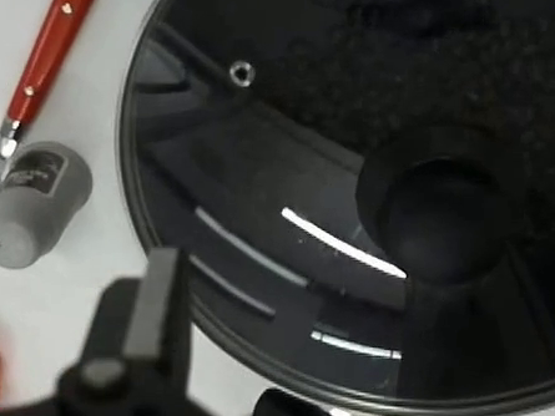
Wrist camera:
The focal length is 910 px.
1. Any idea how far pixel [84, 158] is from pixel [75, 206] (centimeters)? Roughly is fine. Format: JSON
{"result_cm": 3}
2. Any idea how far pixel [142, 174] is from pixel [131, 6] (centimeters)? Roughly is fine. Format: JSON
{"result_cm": 11}
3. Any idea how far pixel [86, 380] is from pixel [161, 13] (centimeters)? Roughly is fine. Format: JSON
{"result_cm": 25}
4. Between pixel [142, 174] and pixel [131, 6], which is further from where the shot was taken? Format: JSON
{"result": "pixel [131, 6]"}
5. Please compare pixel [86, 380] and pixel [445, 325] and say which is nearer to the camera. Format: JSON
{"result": "pixel [86, 380]"}
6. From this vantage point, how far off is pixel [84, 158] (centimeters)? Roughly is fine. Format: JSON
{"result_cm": 49}
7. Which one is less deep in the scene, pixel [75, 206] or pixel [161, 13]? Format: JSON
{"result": "pixel [161, 13]"}
